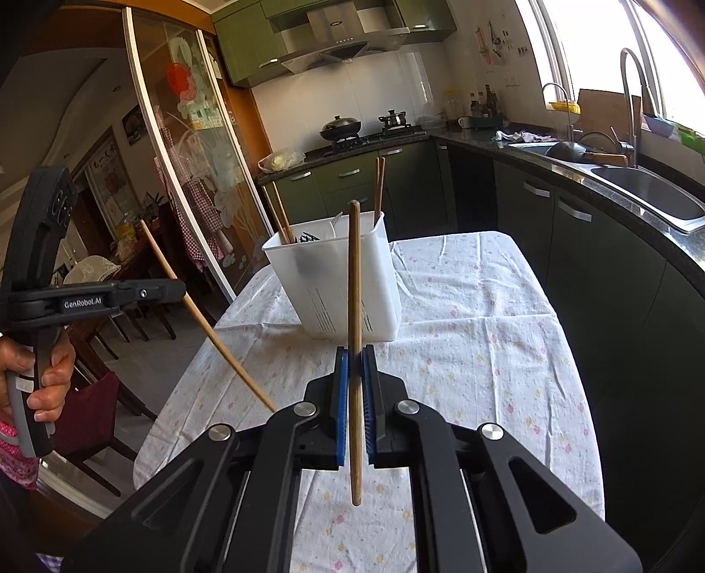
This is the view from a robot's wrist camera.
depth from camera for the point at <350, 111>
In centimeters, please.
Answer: The depth is 194.4 cm.
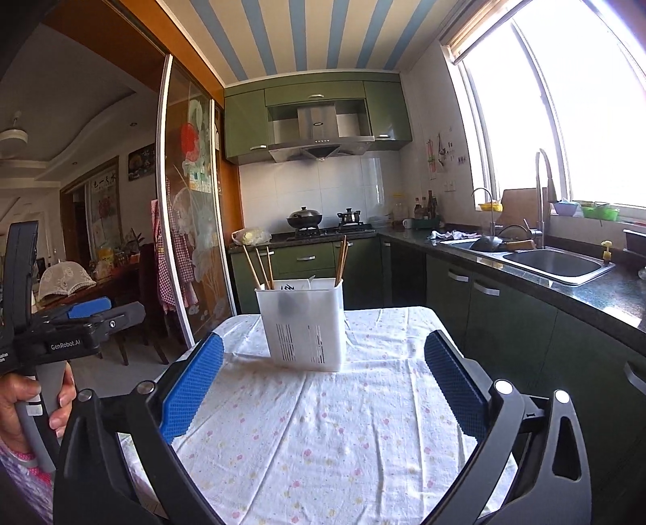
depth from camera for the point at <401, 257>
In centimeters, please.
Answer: The depth is 151.9 cm.
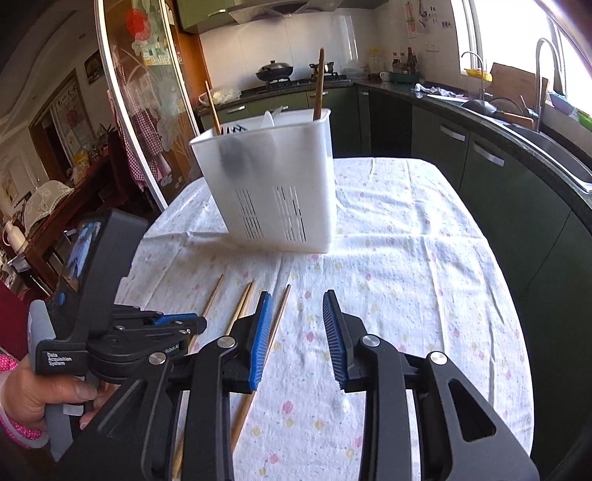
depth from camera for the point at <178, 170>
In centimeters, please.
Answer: The depth is 128.8 cm.
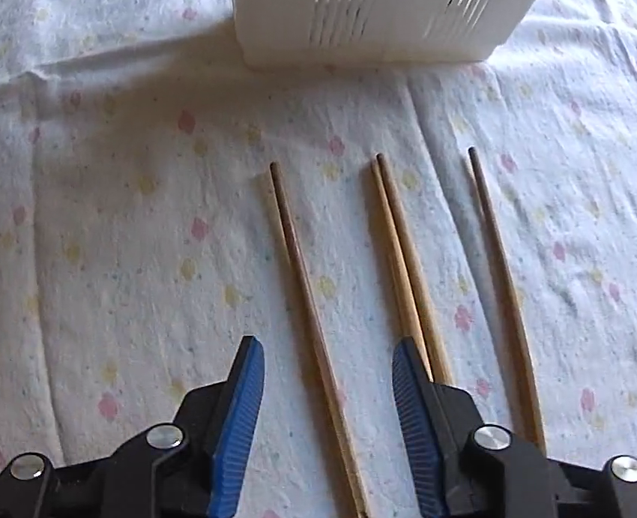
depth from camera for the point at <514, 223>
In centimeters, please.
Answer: The depth is 19.6 cm.
